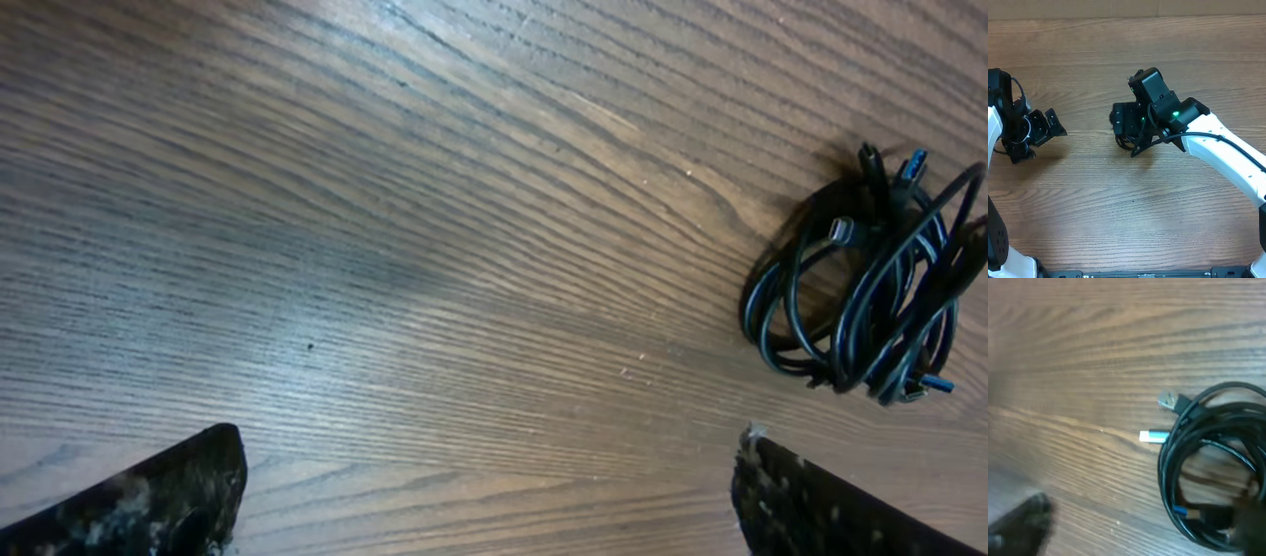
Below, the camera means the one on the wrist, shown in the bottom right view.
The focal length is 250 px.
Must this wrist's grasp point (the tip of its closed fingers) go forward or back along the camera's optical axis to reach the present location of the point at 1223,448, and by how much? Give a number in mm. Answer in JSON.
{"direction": "forward", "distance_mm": 88}

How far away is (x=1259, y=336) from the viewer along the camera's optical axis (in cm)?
19.0

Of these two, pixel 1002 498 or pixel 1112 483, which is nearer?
pixel 1112 483

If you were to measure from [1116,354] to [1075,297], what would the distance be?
86mm

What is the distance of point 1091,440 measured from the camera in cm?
25.3

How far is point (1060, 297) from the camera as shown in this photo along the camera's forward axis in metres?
0.28

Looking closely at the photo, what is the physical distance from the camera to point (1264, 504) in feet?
0.53

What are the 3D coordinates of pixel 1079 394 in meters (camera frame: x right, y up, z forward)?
(-0.048, 0.024, 0.263)

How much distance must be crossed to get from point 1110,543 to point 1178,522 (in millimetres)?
116

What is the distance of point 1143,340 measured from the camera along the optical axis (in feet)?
0.77

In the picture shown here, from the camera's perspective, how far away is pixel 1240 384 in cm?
19.2

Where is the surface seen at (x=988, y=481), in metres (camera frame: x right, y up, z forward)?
(-0.166, -0.078, 0.314)

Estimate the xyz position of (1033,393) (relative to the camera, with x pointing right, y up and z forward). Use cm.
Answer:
(-10.5, 2.7, 29.1)

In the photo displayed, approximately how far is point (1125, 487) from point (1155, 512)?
0.114 feet

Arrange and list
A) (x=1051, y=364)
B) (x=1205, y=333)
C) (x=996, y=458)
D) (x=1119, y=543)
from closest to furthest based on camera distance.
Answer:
(x=1205, y=333) → (x=1119, y=543) → (x=1051, y=364) → (x=996, y=458)

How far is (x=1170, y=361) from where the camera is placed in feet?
0.73

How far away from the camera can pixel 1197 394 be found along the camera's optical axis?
20.9cm

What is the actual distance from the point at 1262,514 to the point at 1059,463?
0.743 feet

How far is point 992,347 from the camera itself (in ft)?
1.07

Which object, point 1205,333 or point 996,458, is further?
point 996,458

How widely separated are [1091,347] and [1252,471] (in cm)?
19.0

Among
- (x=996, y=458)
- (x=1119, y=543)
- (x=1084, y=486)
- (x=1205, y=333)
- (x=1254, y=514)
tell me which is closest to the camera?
(x=1254, y=514)

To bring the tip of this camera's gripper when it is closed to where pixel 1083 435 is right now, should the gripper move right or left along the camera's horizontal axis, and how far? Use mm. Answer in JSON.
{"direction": "left", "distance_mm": 51}

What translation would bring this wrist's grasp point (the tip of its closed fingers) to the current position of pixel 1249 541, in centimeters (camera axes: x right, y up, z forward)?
(3.2, -0.6, -1.6)

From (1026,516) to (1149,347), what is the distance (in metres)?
0.19

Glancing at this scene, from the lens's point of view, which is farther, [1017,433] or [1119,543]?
[1017,433]

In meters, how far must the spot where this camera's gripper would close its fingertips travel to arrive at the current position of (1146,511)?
0.14
